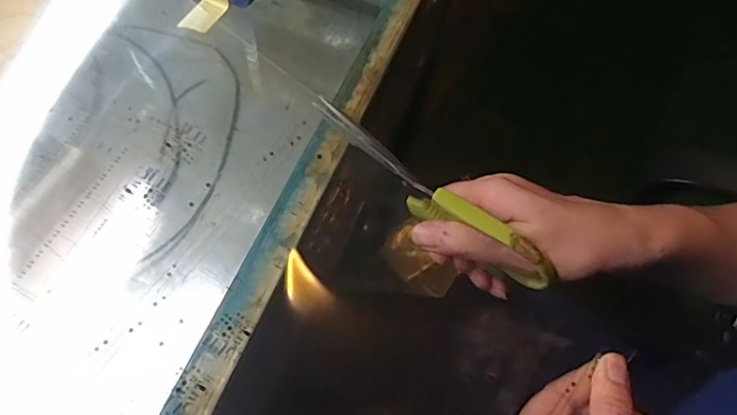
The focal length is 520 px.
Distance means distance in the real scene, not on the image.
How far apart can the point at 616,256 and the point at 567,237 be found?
2.9 centimetres

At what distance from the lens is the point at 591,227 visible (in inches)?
11.24

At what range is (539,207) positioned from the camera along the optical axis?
289 millimetres

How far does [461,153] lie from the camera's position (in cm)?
154.3

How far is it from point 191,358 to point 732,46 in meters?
1.717

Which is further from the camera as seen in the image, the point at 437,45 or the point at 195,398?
the point at 437,45

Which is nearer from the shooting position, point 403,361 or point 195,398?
point 195,398

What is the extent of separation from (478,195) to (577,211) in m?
0.054

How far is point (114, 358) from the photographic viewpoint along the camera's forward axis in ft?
0.844

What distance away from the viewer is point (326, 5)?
0.606 m

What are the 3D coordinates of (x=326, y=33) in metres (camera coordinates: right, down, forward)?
(-0.048, -0.203, 0.610)

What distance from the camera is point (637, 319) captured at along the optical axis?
1.359 feet

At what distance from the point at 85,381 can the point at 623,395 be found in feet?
0.895

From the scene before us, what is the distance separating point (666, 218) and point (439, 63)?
1249 millimetres

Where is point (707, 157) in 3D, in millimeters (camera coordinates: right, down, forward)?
(923, -136, 1427)

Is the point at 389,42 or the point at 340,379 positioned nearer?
the point at 389,42

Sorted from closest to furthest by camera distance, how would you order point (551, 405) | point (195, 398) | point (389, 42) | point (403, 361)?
1. point (195, 398)
2. point (551, 405)
3. point (389, 42)
4. point (403, 361)

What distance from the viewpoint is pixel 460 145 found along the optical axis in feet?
5.087

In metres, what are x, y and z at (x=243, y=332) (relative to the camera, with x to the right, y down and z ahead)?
(-0.064, 0.064, 0.269)

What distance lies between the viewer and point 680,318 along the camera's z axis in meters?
0.398

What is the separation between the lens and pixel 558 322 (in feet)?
1.439

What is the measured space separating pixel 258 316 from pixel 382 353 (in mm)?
240

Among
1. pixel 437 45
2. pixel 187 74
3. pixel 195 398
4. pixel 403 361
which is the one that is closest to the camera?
pixel 195 398
